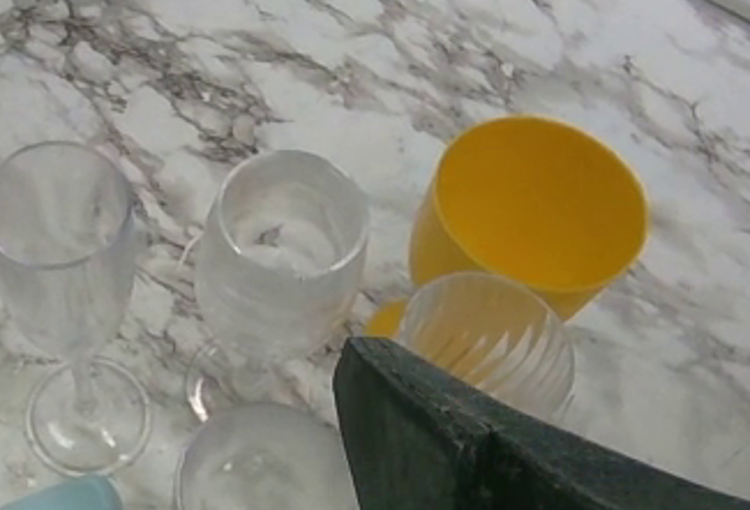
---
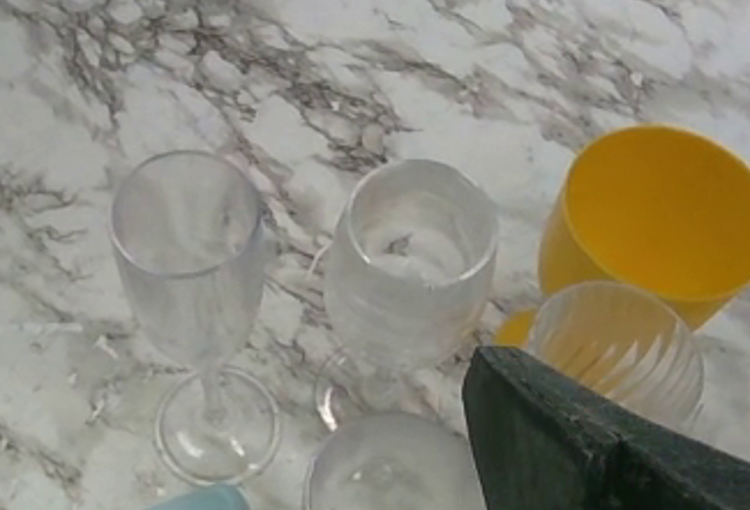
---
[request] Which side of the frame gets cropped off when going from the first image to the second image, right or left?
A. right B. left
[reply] A
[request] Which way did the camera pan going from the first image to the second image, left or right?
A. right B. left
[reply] B
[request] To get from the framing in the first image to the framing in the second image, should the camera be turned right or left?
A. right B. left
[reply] B
